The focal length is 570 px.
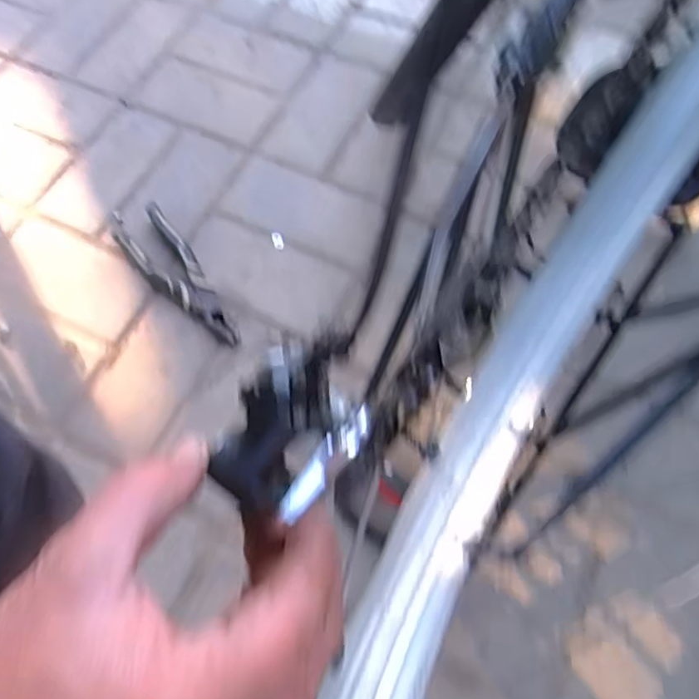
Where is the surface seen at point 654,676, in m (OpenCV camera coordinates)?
(0.243, 0.261, 0.503)

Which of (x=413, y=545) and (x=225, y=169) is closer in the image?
(x=413, y=545)

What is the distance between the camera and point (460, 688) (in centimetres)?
48.8

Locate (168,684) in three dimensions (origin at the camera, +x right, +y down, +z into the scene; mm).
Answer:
(-45, 83, 144)

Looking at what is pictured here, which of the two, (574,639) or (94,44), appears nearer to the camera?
(574,639)

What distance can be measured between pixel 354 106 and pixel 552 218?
29.7 centimetres

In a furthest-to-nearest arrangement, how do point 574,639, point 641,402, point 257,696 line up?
point 574,639 > point 641,402 > point 257,696

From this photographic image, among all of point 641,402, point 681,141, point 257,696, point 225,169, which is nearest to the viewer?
point 257,696

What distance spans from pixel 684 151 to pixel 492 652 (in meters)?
0.431

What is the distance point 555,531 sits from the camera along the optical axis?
53.4 cm

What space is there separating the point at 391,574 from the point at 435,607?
0.111ft

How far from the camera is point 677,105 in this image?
45.0 cm

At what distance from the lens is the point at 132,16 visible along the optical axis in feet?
2.507

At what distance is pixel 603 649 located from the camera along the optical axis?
51.0 cm

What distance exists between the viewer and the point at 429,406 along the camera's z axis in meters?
0.527

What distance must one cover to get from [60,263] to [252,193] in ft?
0.767

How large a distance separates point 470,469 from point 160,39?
69.8 centimetres

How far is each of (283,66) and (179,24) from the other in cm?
17.6

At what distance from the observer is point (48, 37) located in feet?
2.484

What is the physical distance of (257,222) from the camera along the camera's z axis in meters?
0.646

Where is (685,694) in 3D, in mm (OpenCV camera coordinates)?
(264, 271, 499)

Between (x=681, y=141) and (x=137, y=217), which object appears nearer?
(x=681, y=141)

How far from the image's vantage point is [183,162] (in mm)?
661
